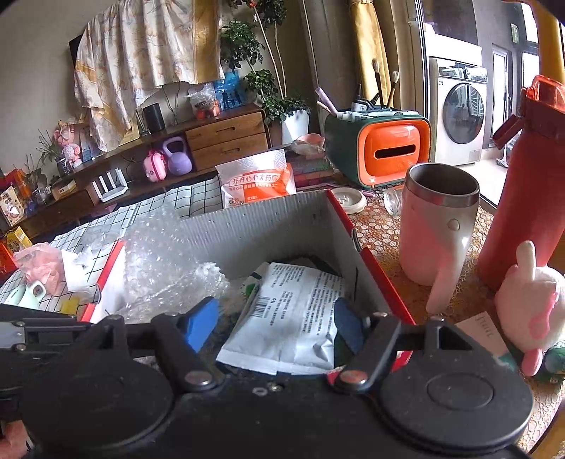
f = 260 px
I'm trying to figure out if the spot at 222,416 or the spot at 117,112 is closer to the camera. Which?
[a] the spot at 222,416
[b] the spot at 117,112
[a]

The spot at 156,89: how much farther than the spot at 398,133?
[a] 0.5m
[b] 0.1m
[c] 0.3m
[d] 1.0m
[d]

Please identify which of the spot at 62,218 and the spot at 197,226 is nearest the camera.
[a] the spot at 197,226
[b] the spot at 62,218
[a]

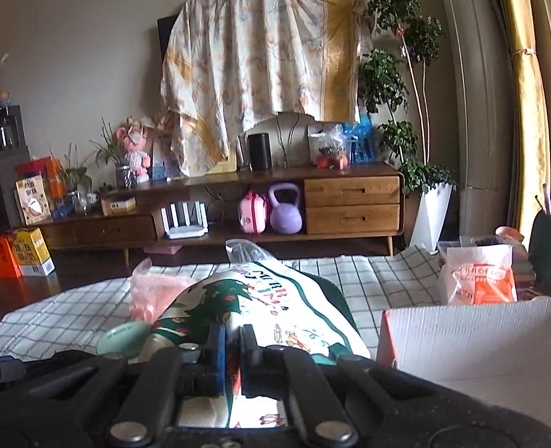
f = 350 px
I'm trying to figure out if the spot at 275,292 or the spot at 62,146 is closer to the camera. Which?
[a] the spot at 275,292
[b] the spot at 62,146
[a]

